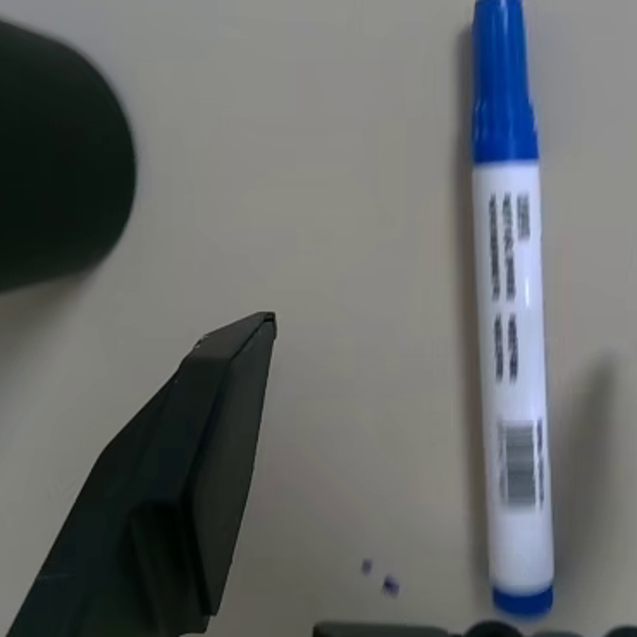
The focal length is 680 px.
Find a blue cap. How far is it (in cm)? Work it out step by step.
Location: (503, 128)
Edges: (474, 79), (527, 75)
Apparent span = √((527 - 474)² + (79 - 75)²) = 53 px
Physical span ≈ 1.1 cm
Depth = focal length × physical span / apparent span = 680 × 1.1 / 53 = 14.1 cm
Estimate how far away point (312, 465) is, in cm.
17.4
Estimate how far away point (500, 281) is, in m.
0.141
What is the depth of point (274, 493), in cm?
17.8
